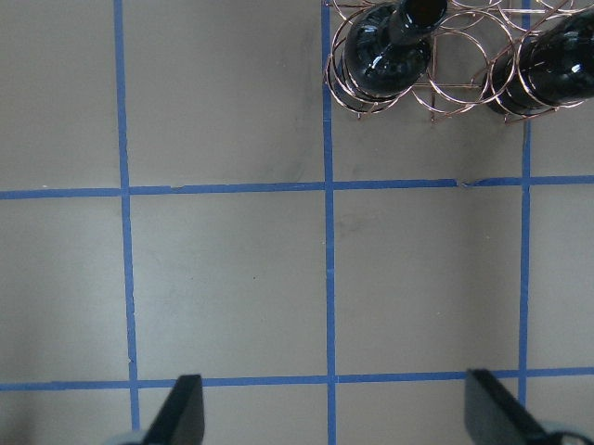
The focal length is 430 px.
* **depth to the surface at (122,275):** 21in
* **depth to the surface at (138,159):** 20in
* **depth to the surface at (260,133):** 20in
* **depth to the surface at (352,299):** 21in
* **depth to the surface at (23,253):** 20in
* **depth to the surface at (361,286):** 21in
